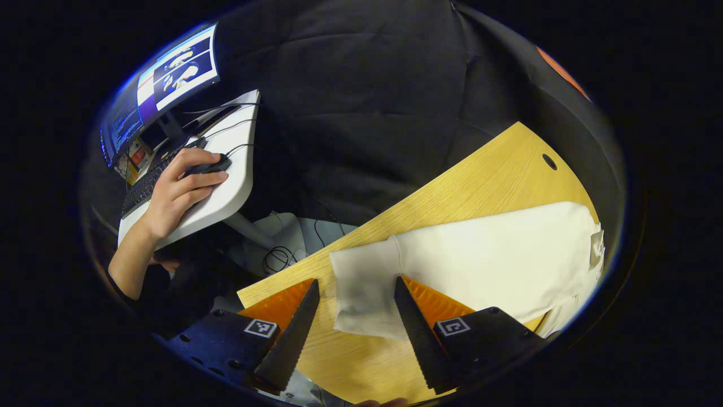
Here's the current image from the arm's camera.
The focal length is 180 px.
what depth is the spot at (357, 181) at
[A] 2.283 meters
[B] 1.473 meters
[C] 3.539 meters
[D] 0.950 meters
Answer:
D
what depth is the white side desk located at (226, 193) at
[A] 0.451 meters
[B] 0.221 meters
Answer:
B
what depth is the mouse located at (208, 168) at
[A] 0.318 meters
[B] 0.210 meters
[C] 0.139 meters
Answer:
B
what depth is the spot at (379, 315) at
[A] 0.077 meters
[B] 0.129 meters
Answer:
B
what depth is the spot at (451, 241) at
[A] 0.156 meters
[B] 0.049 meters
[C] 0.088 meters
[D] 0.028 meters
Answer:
A
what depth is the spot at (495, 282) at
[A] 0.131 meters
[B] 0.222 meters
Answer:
A
